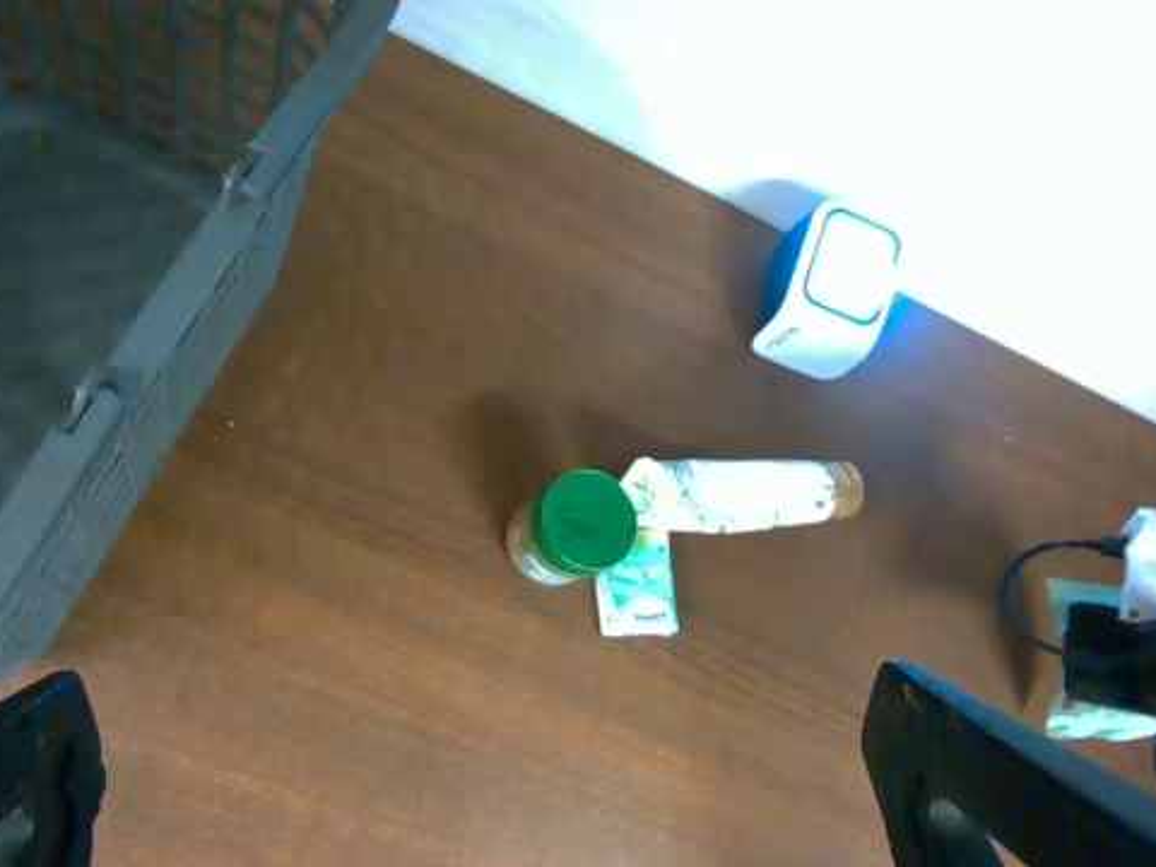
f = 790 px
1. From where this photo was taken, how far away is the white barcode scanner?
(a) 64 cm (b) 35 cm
a
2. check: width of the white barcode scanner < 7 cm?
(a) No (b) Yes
a
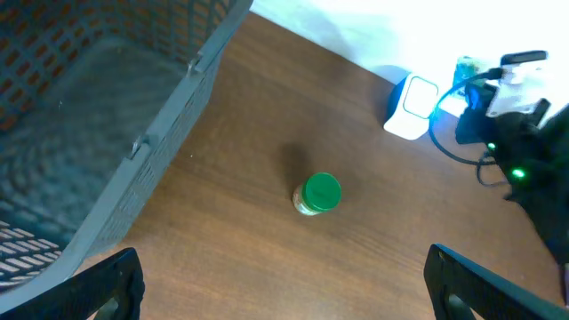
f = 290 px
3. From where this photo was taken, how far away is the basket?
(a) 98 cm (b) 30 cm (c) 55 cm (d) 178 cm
c
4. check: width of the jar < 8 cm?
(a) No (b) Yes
b
